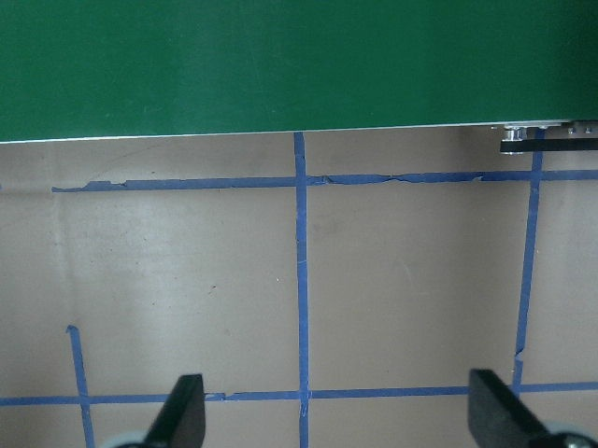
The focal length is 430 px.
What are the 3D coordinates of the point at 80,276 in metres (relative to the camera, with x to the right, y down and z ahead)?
(-0.233, 0.056, 0.459)

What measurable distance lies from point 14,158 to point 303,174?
0.29 meters

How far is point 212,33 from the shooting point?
0.34m

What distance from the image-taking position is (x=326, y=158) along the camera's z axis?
1.427 feet

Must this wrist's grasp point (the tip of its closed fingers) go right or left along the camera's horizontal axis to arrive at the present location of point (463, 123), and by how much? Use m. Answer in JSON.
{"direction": "right", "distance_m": 0.122}

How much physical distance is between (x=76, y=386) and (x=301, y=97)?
0.40 metres

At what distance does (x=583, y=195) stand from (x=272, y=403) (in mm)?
401

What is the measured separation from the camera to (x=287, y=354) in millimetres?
480

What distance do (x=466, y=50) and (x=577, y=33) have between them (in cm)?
9.0

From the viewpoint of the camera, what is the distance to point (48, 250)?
45.2 centimetres

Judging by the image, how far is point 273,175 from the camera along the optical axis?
1.438ft

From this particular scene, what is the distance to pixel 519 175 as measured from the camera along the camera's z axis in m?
0.44

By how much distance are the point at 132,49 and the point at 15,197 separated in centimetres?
21.5

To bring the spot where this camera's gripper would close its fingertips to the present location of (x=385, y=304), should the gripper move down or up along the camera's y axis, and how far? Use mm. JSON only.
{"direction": "down", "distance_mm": 29}

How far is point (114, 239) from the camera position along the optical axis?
1.479 feet

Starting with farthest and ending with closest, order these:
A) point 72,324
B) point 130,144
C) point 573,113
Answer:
point 72,324 > point 130,144 > point 573,113

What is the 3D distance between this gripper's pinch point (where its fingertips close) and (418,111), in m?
0.26

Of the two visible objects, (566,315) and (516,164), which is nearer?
(516,164)

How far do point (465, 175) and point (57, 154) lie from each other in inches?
16.12

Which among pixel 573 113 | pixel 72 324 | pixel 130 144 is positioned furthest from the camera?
pixel 72 324

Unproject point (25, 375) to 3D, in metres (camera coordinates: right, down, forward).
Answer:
(-0.307, 0.170, 0.482)

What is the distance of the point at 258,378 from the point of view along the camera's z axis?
0.49m

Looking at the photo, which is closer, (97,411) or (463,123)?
(463,123)

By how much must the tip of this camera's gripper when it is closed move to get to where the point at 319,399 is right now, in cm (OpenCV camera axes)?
(0.9, 14.1, 33.2)

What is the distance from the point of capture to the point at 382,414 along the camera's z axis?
1.630 feet

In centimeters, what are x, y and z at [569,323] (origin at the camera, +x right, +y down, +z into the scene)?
(29.5, 10.9, 47.6)
